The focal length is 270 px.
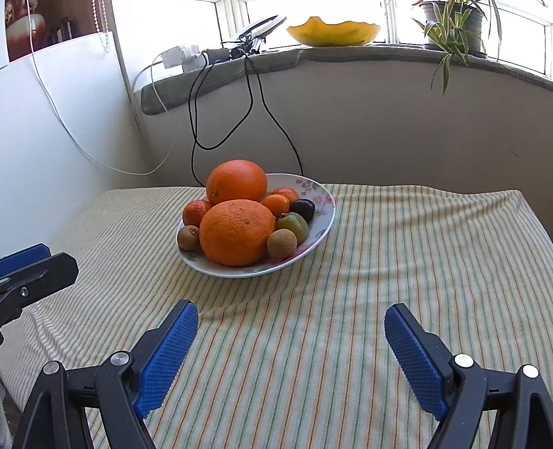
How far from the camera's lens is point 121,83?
0.533 meters

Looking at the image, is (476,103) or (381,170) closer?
(476,103)

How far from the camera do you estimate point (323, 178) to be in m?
0.571

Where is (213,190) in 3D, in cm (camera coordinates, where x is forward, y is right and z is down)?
(28.2, -6.9, -3.7)

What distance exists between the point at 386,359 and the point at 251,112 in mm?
502

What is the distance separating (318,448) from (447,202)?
301 millimetres

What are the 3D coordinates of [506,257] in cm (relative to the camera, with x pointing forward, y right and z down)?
(19.9, 23.9, 3.3)

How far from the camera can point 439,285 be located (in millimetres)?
202

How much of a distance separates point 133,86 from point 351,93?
0.543 metres

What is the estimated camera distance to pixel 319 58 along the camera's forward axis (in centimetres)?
41.2

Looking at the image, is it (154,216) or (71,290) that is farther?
(154,216)

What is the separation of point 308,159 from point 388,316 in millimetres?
487

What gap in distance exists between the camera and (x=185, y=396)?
6.39 inches

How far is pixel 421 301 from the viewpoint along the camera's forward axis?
196mm

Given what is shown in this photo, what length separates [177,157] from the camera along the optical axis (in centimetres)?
63.6

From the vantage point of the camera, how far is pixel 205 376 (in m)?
0.176

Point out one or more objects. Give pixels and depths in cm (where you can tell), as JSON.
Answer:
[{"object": "dark plum", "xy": [302, 207], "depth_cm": 28.0}, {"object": "yellow bowl", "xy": [333, 32], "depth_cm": 37.9}, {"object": "grey stone windowsill", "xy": [356, 57], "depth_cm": 39.3}, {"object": "dark pot", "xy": [455, 14]}]

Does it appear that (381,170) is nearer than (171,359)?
No
